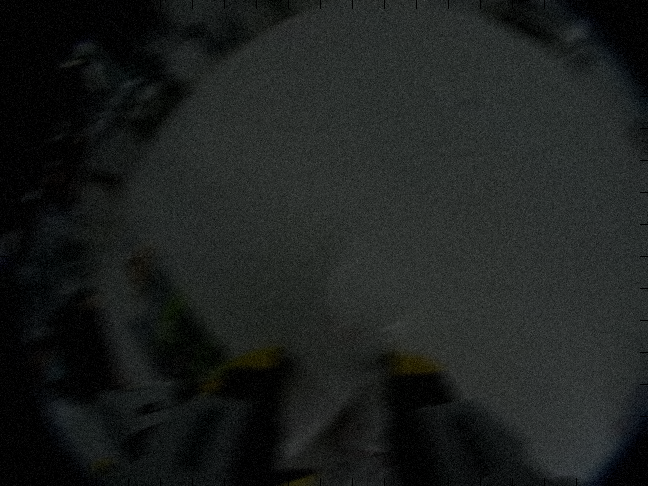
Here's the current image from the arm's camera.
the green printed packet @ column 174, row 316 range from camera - 163 mm
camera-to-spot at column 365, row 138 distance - 153 mm
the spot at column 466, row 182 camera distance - 129 mm
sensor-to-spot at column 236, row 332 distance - 146 mm
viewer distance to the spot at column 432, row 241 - 128 mm
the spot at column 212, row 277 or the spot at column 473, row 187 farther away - the spot at column 212, row 277
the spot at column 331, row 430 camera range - 107 mm
